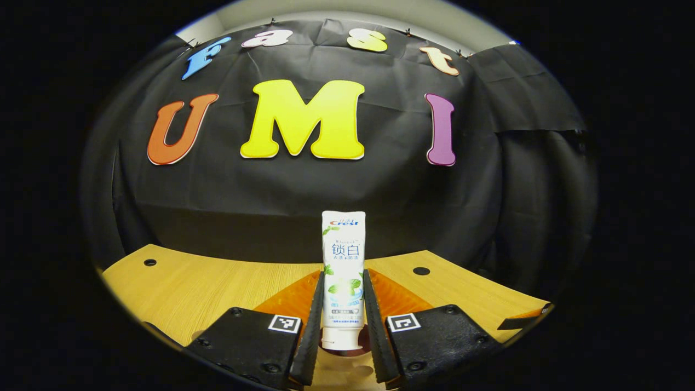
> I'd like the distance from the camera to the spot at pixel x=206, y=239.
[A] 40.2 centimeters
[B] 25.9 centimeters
A
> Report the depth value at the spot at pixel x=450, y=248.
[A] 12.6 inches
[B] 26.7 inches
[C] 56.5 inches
B
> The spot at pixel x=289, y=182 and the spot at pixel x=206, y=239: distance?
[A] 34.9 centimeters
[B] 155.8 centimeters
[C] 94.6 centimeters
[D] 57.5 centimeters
A
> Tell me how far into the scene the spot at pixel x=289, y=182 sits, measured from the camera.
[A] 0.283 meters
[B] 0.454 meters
B
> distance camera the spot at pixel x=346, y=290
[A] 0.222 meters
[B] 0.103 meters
B
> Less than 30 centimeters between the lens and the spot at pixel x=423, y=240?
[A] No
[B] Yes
A
